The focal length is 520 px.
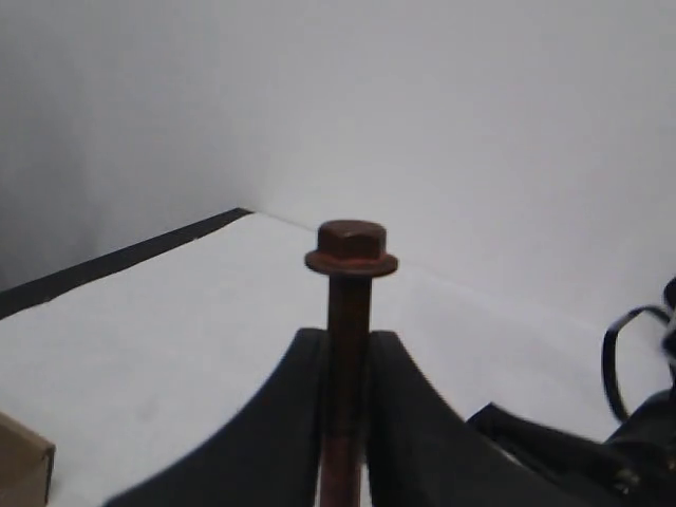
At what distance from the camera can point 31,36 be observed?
84.5cm

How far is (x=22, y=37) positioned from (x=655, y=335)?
40.39 inches

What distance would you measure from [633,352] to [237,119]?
600 mm

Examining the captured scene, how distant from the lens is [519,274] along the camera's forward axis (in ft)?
2.216

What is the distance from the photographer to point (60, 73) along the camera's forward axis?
0.852 m

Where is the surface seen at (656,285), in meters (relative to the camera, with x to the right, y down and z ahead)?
(0.375, 0.065, 0.622)

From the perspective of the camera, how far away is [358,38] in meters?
0.650

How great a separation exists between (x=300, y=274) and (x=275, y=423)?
0.574m

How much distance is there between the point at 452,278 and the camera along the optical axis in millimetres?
712

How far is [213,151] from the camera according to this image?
79.7 centimetres

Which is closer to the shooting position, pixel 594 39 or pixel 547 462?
pixel 547 462

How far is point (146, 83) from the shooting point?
2.611ft

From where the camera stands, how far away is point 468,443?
7.4 cm

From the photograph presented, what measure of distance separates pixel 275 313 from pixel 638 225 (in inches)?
16.74

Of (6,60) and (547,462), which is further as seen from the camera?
(6,60)

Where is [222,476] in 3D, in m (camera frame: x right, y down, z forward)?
(-0.014, 0.030, 0.063)

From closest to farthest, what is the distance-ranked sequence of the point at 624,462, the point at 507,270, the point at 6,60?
the point at 624,462, the point at 507,270, the point at 6,60

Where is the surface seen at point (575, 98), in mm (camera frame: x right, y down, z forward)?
(260, -145, 578)

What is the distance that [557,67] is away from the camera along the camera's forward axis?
1.883 ft

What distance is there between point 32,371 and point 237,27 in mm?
496

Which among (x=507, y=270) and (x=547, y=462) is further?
(x=507, y=270)

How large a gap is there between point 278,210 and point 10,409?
476 millimetres

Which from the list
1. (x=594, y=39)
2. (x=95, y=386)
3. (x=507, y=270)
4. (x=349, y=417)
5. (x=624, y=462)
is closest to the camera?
(x=349, y=417)
